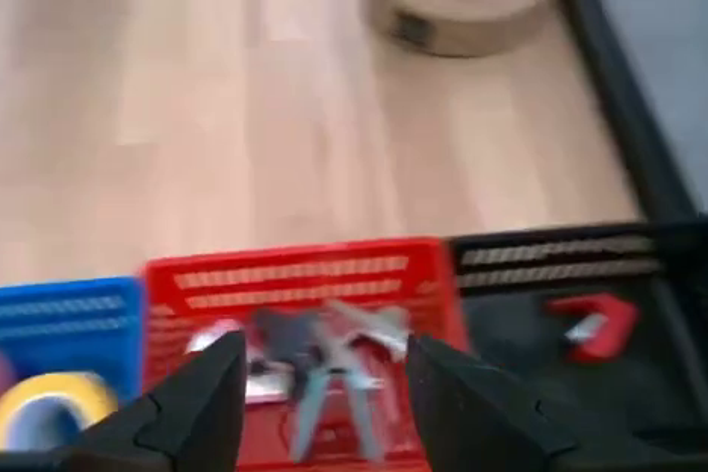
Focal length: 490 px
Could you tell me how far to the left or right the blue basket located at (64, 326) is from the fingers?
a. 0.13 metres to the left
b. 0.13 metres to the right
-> a. 0.13 metres to the left
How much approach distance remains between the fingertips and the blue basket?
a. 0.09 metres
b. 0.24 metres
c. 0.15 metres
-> c. 0.15 metres
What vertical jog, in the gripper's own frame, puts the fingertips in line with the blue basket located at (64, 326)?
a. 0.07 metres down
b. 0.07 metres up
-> a. 0.07 metres down
